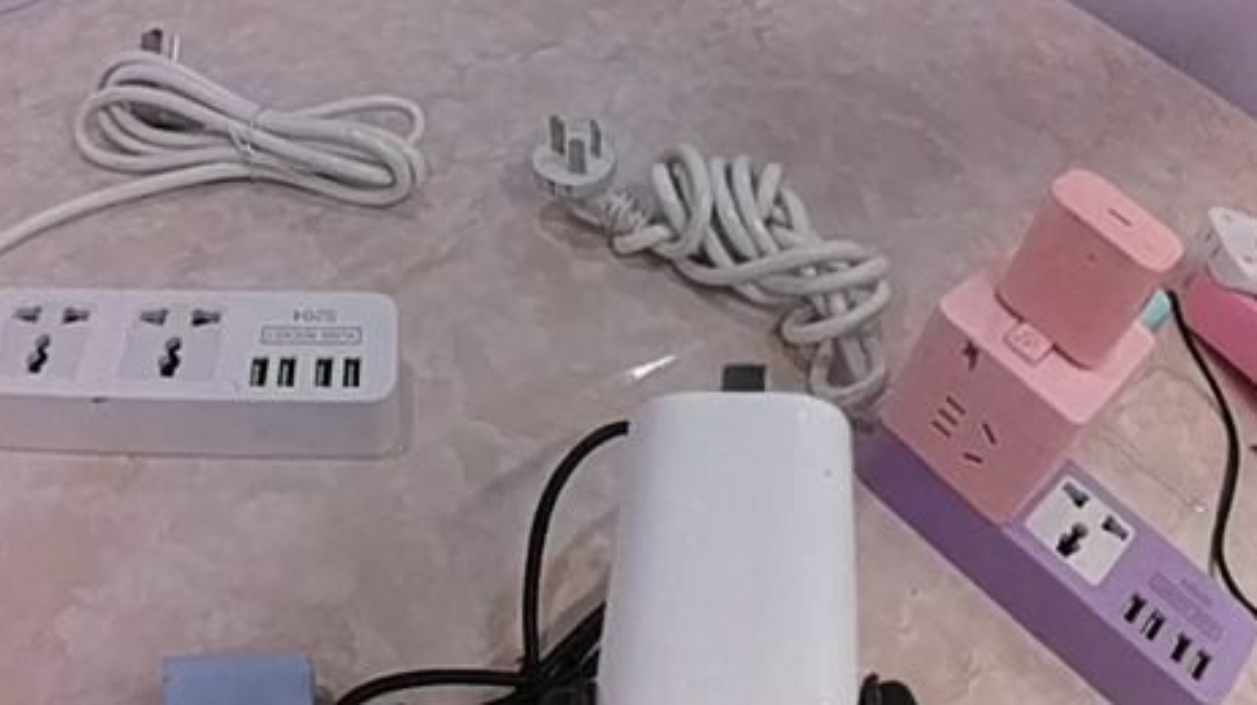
Real-world size, the plug @ (x=572, y=161) vs the white power strip @ (x=281, y=374): the larger one is the white power strip.
In terms of distance from the viewer, the plug @ (x=572, y=161) is, compared with the white block adapter @ (x=727, y=660), farther.
If the robot picked up the white power strip @ (x=281, y=374), it would carry it to the white block adapter @ (x=727, y=660) by moving it to the right in the frame.
Horizontal move in the image needed to bring the white power strip @ (x=281, y=374) to the plug @ (x=572, y=161): right.
